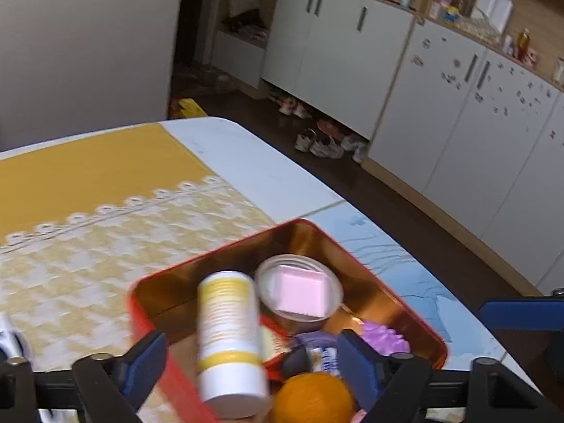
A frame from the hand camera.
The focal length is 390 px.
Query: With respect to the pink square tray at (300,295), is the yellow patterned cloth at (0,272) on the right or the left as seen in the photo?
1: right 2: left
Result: 2
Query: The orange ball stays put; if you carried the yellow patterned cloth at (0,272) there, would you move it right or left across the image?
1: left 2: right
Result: 2
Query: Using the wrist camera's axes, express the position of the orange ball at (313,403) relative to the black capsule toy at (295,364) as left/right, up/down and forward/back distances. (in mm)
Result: 7 millimetres right / 12 millimetres down / 46 millimetres back
